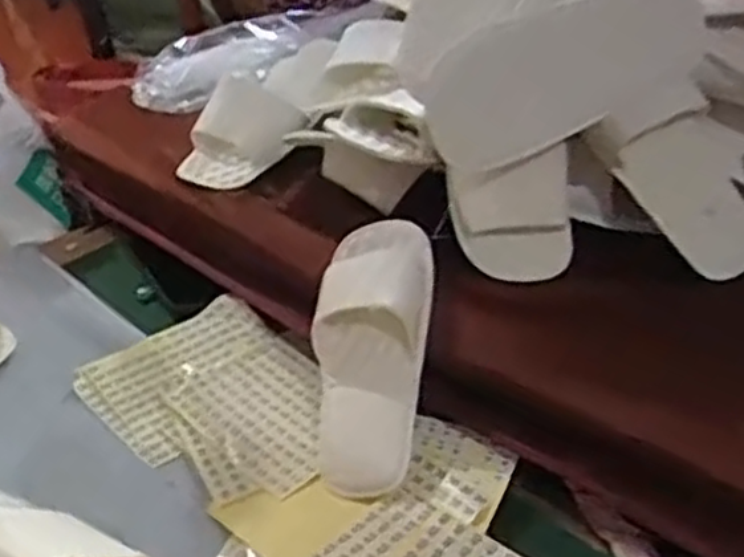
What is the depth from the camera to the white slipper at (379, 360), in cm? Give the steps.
Edge pixels: (384, 219), (347, 497)
Physical size across the line of sight ≈ 22.6 cm
Size in the image = √((384 - 347)² + (497 - 219)²) = 280 px
Focal length ≈ 910 px
Depth = focal length × physical size / size in the image = 910 × 22.6 / 280 = 73.5 cm
